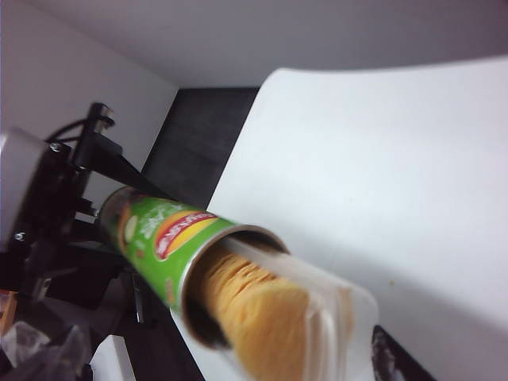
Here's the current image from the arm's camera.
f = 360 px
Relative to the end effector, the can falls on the left.
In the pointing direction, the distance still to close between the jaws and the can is 10.2 centimetres.
